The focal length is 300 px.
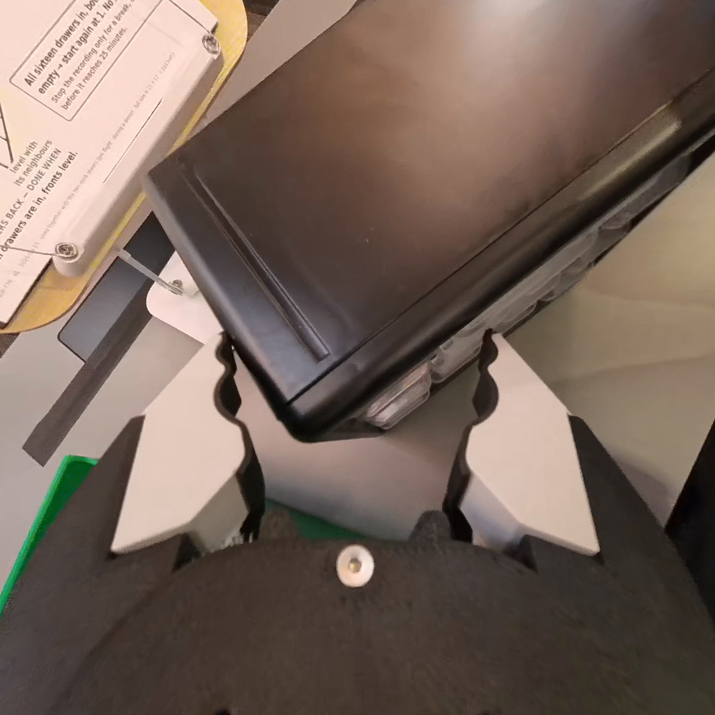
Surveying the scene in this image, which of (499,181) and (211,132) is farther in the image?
(211,132)

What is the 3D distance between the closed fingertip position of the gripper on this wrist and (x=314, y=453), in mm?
205

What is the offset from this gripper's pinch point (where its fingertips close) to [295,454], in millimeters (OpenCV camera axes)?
(-66, 119, 166)

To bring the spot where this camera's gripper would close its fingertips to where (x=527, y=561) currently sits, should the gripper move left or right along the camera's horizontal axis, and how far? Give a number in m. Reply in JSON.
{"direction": "right", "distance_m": 0.031}

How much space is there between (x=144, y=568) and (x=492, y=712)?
56 mm

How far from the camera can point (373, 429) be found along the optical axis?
0.760 feet

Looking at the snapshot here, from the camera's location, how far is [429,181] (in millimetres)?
115

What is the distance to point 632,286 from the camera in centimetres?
29.4

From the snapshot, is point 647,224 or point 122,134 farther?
point 647,224

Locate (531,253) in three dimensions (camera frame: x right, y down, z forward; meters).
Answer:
(0.061, -0.037, 0.105)

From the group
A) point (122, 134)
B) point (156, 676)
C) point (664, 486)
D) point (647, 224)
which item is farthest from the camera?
point (647, 224)

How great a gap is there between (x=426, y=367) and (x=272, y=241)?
0.102 meters

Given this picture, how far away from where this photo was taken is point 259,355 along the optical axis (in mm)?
112

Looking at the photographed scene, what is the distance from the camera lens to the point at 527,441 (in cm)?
7.6

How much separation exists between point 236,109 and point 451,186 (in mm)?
112

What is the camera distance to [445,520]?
58 millimetres

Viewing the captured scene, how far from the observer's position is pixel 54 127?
0.669 feet

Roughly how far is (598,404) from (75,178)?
1.497ft

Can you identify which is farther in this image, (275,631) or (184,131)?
(184,131)

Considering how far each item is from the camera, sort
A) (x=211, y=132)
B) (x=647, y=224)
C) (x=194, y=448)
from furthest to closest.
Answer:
(x=647, y=224) → (x=211, y=132) → (x=194, y=448)

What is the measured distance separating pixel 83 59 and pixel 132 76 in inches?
1.08

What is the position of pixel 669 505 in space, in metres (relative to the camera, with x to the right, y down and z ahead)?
(0.257, 0.122, 0.248)

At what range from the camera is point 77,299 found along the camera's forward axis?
0.226 metres

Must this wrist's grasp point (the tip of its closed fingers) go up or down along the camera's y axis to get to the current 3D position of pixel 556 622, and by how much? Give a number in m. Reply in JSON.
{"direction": "down", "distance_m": 0.054}

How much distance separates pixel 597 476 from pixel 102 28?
0.376 m

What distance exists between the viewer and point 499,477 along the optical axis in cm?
6.7

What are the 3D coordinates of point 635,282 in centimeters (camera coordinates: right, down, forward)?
(27.3, -7.4, 29.4)
